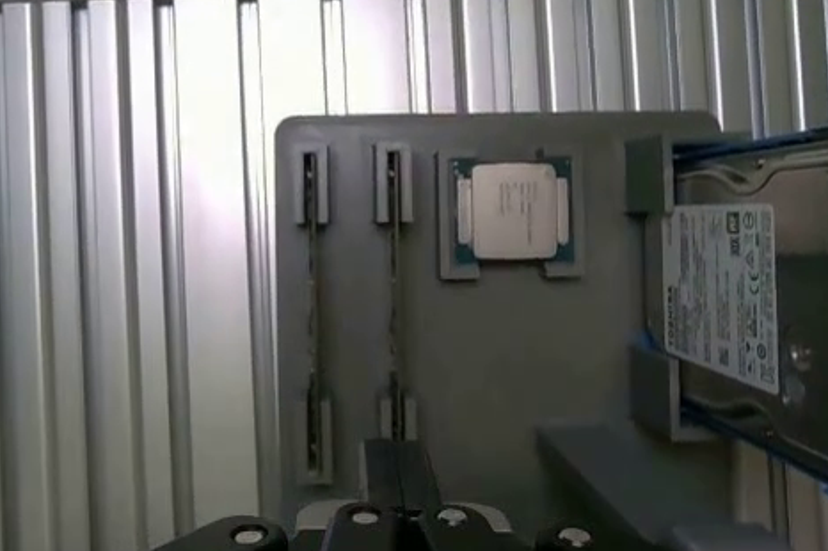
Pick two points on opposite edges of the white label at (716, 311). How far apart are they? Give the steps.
Real size ~ 6.2 cm
Edges: (713, 206), (718, 373)
Apparent size = sqrt((718 - 713)**2 + (373 - 206)**2) = 167 px
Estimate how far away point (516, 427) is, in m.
0.317
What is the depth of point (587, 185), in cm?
32.2
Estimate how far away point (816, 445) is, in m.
0.206
